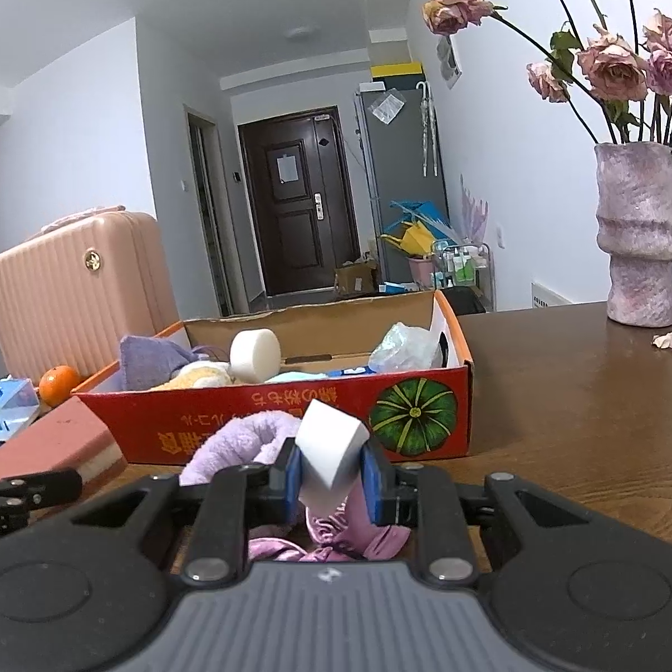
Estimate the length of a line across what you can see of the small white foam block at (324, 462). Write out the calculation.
Real size ≈ 3.3 cm
Edge pixels: (308, 507), (343, 412)
Size in the image = √((343 − 308)² + (507 − 412)²) = 101 px
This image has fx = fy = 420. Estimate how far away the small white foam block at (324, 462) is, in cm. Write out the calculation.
Distance from the camera = focal length × real size / size in the image = 420 × 3.3 / 101 = 13.7 cm
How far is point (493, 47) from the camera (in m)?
1.17
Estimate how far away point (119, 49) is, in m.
2.09
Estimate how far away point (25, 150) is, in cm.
234.6
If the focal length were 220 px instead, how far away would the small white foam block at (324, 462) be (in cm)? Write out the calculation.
Distance from the camera = focal length × real size / size in the image = 220 × 3.3 / 101 = 7.2 cm
